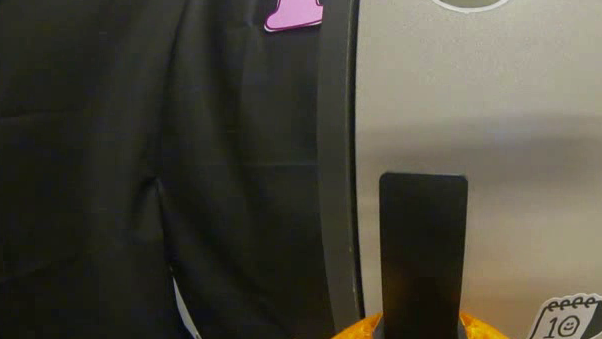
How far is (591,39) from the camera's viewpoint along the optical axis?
8.2cm

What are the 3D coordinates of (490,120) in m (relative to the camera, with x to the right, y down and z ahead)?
(0.077, -0.024, 0.113)

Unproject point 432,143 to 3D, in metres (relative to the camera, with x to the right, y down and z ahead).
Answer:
(0.056, -0.013, 0.128)

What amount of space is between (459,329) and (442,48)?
0.137 metres

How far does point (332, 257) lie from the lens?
0.514 feet

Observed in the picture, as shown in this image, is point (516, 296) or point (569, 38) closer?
point (569, 38)

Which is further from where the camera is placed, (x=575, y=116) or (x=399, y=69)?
(x=399, y=69)

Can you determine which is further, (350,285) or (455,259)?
(350,285)

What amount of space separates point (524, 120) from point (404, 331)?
0.110 meters

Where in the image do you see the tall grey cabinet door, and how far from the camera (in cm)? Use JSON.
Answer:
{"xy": [578, 144], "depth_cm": 9.2}

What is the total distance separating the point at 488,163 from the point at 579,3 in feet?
0.325

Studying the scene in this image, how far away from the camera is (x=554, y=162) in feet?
0.324

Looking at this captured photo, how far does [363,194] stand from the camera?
0.146 meters

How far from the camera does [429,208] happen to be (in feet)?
0.323

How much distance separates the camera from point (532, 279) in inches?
4.22

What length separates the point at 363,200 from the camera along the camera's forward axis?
0.146 m

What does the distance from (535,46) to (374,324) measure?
15.5 cm

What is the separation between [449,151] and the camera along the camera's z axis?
12.4cm
